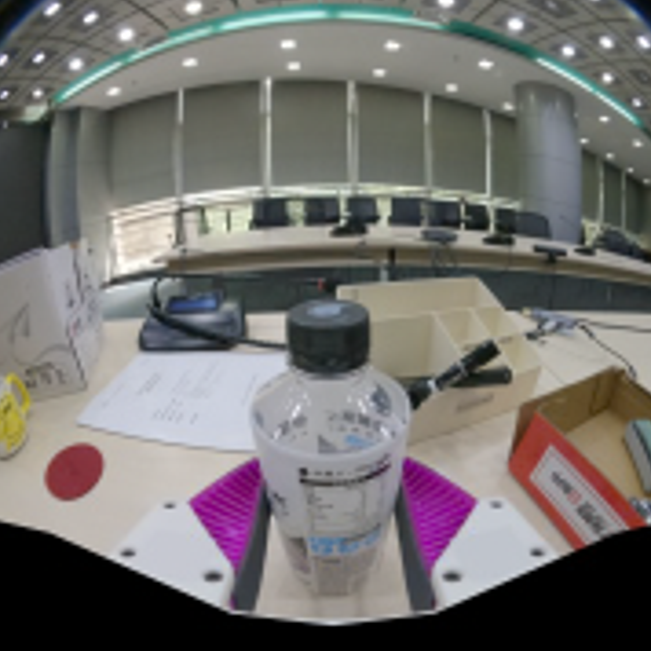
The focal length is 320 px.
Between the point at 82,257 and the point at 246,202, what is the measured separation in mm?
4492

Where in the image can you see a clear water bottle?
(330, 462)

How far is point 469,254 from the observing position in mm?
1566

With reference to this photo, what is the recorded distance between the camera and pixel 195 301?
0.563 metres

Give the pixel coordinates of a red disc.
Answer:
(74, 469)

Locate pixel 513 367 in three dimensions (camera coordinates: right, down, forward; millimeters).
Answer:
(249, 54, 368)

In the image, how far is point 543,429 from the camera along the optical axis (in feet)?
0.685

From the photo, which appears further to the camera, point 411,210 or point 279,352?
point 411,210

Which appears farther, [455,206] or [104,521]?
[455,206]

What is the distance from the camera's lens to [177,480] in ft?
0.828

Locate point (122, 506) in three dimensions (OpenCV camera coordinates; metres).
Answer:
(-0.189, 0.164, 0.211)

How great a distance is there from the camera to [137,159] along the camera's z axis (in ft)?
12.581

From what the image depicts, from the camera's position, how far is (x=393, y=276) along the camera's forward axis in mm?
1890

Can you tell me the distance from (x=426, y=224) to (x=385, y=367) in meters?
4.943

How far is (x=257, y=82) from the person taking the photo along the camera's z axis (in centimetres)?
376.8

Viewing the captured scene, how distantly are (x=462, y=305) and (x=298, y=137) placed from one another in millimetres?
4805

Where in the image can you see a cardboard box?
(619, 451)

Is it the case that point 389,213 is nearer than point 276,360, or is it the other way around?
point 276,360

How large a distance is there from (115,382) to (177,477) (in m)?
0.241

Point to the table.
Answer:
(224,469)

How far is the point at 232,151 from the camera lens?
4162mm
